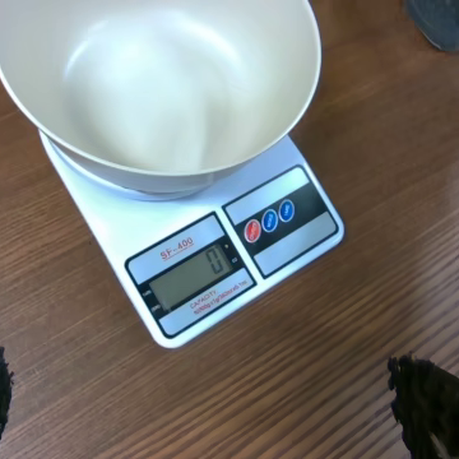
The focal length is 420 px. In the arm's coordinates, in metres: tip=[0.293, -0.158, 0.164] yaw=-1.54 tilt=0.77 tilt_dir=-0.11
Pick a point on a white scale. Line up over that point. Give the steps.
White scale: pixel (205, 247)
Where the gripper would land: (171, 365)
Gap right in the picture ≈ 0.018 m
Gap up in the picture ≈ 0.072 m
Picture right, in the arm's axes = (cos(yaw), sin(yaw)) = (cos(-1.54), sin(-1.54)) = (0.031, -1.000)
Picture up, in the arm's axes = (-sin(yaw), cos(yaw)) = (1.000, 0.031)
Move = gap right · picture right + gap up · picture up = 0.018 · (0.031, -1.000) + 0.072 · (1.000, 0.031) = (0.073, -0.016) m
Target = tip + move = (0.293, -0.158) + (0.073, -0.016) = (0.366, -0.174) m
Length of the move = √(0.073² + (-0.016)²) = 0.075 m
Lined up before the move (within 0.02 m)? 0.075 ≥ 0.02, so no
